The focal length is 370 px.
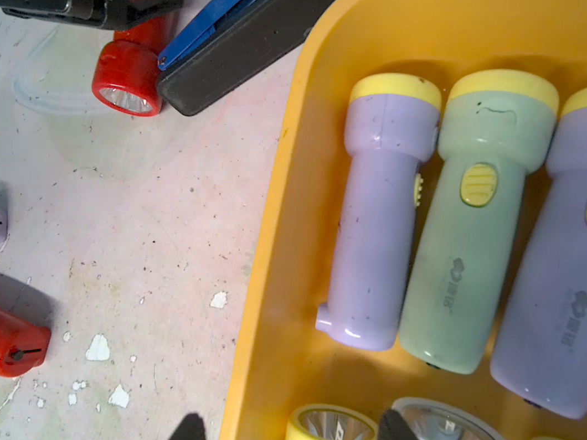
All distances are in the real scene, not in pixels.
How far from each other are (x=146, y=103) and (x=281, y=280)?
0.172m

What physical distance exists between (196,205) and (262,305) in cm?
12.7

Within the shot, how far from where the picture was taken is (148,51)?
25.4 centimetres

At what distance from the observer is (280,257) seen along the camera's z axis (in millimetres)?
161

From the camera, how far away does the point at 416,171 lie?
0.185m

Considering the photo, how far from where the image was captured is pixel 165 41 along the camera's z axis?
0.267 meters

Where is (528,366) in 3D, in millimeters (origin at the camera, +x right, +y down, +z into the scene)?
(92, 54, 151)

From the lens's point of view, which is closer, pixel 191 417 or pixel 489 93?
pixel 191 417

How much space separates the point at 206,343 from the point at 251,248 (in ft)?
0.208

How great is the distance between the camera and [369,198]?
18.0cm

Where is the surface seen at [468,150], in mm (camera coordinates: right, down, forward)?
(78, -29, 169)

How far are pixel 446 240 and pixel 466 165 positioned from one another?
33mm

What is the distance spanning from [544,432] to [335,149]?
154mm

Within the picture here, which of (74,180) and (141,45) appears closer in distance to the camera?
(141,45)

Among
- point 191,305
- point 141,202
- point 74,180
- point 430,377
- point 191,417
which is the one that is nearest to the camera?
point 191,417

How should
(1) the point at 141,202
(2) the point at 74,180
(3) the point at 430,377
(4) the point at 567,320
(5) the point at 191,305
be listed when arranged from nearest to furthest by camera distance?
(4) the point at 567,320 → (3) the point at 430,377 → (5) the point at 191,305 → (1) the point at 141,202 → (2) the point at 74,180

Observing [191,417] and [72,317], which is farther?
[72,317]

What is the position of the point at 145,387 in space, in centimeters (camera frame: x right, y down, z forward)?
(-9.9, 10.4, 24.7)

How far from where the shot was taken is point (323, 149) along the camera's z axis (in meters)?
0.181

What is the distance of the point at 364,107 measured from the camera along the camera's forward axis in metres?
0.182

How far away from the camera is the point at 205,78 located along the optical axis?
0.244 m

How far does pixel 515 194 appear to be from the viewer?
16.3cm

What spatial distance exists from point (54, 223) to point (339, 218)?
0.246 m
